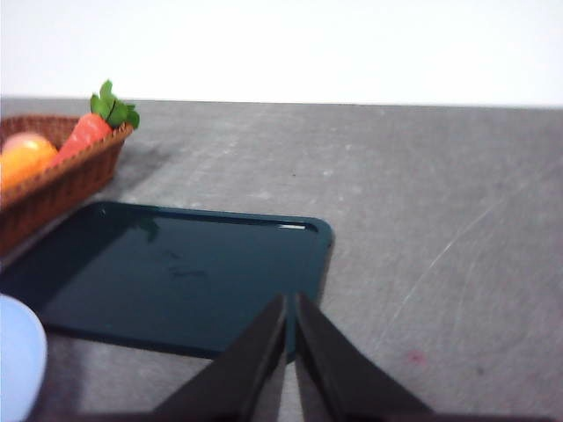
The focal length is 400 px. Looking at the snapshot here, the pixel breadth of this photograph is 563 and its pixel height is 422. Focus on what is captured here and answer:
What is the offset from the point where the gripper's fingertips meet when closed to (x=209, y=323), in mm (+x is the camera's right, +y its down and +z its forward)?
(-56, 51, 157)

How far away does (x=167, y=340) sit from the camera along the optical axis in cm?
26.9

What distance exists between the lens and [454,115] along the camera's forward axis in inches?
24.77

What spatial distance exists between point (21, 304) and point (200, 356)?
0.430 ft

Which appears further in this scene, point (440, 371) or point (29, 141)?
point (29, 141)

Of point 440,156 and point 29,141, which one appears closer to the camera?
point 29,141

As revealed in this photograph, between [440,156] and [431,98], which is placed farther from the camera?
[431,98]

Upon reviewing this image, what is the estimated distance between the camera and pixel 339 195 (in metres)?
0.432

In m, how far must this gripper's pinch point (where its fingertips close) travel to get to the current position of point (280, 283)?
0.191

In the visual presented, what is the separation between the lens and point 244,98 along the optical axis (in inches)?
29.30

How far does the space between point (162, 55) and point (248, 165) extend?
369 millimetres

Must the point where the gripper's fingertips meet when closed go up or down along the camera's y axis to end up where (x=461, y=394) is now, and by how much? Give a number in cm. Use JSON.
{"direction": "down", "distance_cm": 7.7}

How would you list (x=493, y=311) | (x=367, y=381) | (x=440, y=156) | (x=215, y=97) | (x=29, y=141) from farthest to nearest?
(x=215, y=97)
(x=440, y=156)
(x=29, y=141)
(x=493, y=311)
(x=367, y=381)

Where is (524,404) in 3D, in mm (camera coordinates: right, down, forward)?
(132, 109, 222)

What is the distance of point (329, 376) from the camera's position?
0.075 metres

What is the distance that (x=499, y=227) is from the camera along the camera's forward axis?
366 millimetres

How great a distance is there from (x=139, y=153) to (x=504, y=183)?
46.8 centimetres

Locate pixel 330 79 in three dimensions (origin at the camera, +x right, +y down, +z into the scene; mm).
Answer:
(73, -227, 692)

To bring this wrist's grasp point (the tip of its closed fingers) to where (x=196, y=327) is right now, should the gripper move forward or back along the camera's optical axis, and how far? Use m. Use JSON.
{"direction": "forward", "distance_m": 0.155}

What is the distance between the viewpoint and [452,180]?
0.448 metres

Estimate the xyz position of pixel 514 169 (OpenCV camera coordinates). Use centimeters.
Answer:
(26.2, -4.7, 46.3)

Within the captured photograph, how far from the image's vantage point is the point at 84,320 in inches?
11.43

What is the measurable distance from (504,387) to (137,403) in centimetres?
21.5

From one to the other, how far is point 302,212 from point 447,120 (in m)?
0.341

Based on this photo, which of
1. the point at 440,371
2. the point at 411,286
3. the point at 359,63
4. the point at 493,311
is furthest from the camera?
the point at 359,63

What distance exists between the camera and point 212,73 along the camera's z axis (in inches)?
28.88

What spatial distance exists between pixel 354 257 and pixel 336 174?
0.159 metres
